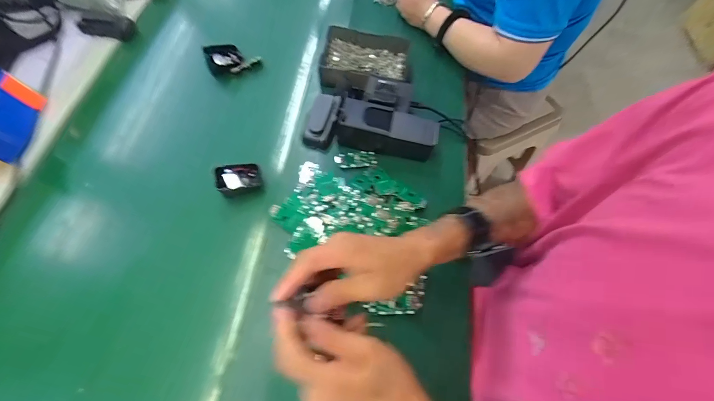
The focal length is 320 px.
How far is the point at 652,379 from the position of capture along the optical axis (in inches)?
7.38

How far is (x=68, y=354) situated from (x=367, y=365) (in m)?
0.619

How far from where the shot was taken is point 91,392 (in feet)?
1.869

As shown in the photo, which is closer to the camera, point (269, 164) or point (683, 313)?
point (683, 313)

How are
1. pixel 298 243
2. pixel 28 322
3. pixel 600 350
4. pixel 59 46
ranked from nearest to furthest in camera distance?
pixel 600 350, pixel 298 243, pixel 28 322, pixel 59 46

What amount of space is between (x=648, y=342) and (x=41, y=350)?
80.5 centimetres

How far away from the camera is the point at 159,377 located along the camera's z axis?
65.6cm

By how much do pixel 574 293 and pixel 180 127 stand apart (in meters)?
0.698

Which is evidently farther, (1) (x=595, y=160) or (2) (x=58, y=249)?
(2) (x=58, y=249)

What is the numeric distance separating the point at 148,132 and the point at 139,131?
17mm

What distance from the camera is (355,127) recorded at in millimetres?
490

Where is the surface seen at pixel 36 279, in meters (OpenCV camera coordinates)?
(-0.546, 0.134, 0.538)

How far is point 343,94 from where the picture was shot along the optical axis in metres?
0.563

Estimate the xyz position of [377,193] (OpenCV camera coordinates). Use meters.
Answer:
(0.031, -0.011, 0.487)

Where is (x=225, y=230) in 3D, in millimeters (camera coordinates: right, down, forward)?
(-325, 74, 782)

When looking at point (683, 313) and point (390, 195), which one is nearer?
point (683, 313)

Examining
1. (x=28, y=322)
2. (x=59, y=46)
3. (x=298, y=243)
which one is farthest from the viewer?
(x=59, y=46)

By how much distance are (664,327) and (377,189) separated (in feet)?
1.150

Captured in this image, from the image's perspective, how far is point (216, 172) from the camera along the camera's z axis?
0.473m

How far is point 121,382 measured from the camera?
60.9 centimetres

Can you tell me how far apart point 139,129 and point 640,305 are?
2.533 feet

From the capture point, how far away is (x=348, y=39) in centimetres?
62.3

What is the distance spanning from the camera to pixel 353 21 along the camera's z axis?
31.61 inches
